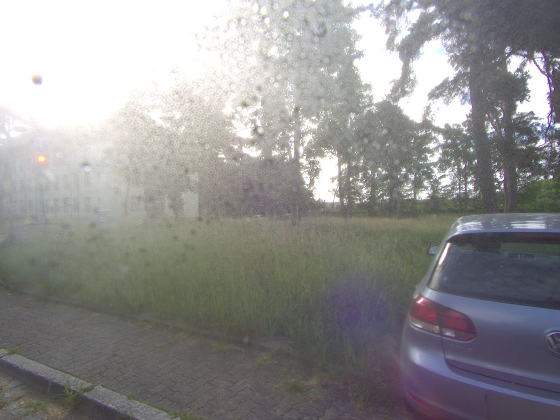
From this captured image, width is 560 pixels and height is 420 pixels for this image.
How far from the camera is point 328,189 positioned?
51.3m

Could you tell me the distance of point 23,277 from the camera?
6.86m

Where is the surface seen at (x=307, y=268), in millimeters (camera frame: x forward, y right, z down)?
(4873, 396, 807)

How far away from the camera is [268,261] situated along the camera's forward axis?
4713mm

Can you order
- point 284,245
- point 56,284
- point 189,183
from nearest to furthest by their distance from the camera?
point 284,245 < point 56,284 < point 189,183

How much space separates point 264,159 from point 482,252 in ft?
72.9

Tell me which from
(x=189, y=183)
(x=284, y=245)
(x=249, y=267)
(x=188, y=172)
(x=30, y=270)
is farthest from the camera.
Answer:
(x=188, y=172)

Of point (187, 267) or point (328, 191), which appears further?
point (328, 191)

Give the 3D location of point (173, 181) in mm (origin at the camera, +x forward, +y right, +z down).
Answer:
(27965, -8431, -2219)

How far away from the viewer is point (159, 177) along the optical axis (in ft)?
92.4

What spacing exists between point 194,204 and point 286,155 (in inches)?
1744

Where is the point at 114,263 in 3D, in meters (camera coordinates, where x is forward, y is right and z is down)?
(6.20, -2.90, 0.90)

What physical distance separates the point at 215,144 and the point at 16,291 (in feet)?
50.9

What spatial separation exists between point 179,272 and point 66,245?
4.19 m

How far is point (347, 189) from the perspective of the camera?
4709 centimetres

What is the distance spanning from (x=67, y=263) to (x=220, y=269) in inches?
157

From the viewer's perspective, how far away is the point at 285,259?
4.50m

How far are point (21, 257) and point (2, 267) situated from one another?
0.98 m

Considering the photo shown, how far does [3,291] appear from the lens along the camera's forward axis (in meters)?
6.71

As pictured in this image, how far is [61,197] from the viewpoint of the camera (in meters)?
56.9

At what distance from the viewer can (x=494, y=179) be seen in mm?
10778

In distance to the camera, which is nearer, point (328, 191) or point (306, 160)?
point (306, 160)
